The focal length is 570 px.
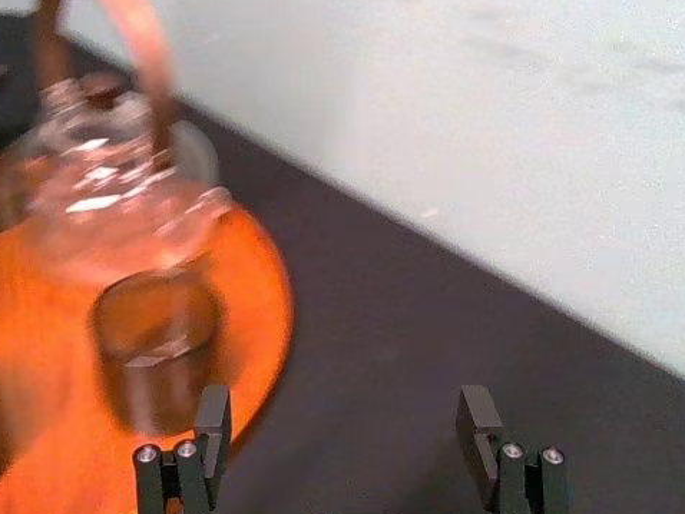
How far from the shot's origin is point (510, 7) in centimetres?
36.8

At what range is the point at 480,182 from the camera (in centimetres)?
43.8

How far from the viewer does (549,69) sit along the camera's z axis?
0.369 meters

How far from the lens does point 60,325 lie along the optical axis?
34.0 cm

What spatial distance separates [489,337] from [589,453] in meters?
0.092

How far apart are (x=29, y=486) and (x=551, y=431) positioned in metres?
0.274

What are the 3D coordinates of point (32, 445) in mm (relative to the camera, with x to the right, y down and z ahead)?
(-154, 94, 277)

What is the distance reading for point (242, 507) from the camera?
10.68 inches

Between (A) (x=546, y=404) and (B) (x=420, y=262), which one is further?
(B) (x=420, y=262)

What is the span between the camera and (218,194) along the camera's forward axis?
324 millimetres

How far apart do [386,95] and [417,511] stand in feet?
1.034

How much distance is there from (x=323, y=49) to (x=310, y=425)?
0.325 metres

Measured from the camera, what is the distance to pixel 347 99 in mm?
491

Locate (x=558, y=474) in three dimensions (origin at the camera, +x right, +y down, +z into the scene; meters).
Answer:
(0.056, 0.057, 0.150)

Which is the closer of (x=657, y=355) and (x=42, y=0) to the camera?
(x=42, y=0)

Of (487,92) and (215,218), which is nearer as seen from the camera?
(215,218)

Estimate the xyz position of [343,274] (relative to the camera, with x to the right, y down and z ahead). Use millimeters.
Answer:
(0, 12, 417)

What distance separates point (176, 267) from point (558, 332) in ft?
0.861

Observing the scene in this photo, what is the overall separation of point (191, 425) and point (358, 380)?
0.101 metres

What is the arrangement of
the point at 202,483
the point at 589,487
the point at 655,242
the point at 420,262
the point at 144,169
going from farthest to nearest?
the point at 420,262, the point at 655,242, the point at 144,169, the point at 589,487, the point at 202,483

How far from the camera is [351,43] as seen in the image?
0.463 meters

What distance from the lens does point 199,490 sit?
14.6cm

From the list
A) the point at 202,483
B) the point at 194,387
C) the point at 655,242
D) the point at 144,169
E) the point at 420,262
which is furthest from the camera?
the point at 420,262
